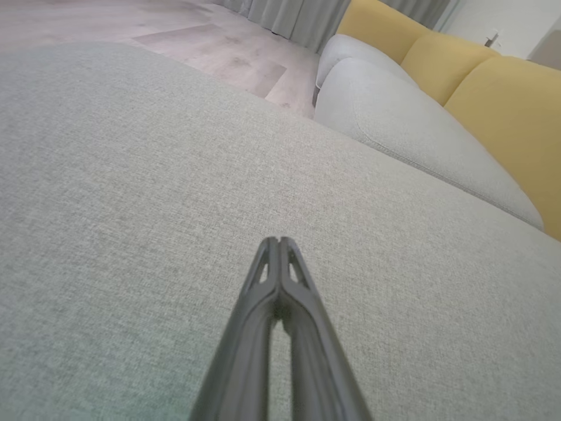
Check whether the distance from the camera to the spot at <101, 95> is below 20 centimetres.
No

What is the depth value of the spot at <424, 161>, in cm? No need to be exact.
61

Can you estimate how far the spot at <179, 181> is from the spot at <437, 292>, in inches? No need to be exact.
8

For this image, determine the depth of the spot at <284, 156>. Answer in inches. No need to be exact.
11

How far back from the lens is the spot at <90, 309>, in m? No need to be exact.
0.12

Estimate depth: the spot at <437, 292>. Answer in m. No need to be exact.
0.21

